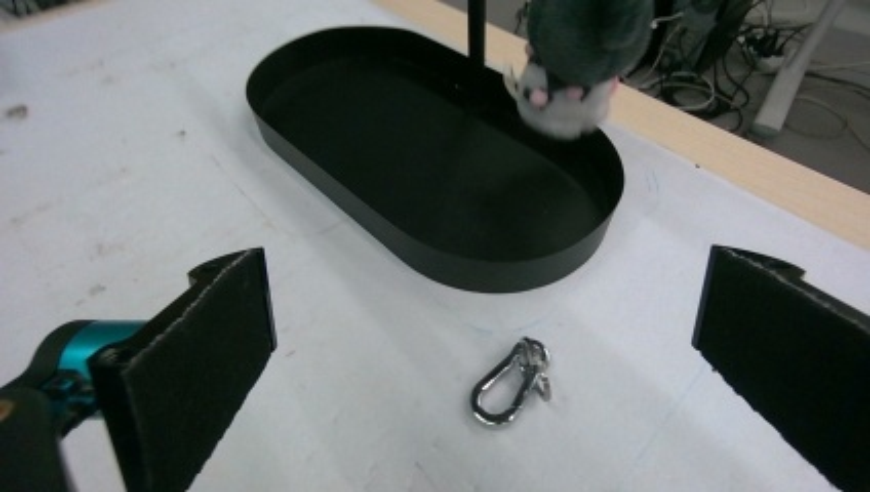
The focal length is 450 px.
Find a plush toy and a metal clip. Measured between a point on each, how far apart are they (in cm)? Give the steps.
Plush toy: at (587, 33), depth ≈ 19.6 cm
Metal clip: at (530, 353), depth ≈ 21.2 cm
Offset in the image plane ≈ 14.7 cm
Depth offset = 21.2 − 19.6 = 1.6 cm
Distance = √(offset in the image plane² + depth offset²) = √(14.7² + 1.6²) = 14.8 cm
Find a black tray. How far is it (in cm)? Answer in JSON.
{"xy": [485, 199], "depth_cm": 28.7}
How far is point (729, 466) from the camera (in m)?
0.186
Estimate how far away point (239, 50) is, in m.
0.427
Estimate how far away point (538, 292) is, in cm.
24.3
